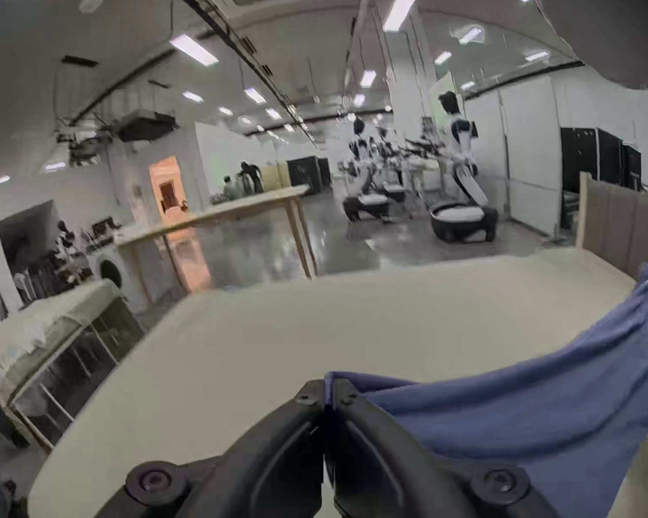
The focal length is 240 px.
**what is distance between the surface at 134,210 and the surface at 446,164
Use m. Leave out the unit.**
7.69

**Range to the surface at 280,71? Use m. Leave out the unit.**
6.89

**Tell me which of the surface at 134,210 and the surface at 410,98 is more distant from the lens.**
surface at 134,210

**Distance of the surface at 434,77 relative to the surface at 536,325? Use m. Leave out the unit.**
6.16

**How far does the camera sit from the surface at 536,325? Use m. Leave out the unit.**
0.46

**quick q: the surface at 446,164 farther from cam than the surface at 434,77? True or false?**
False

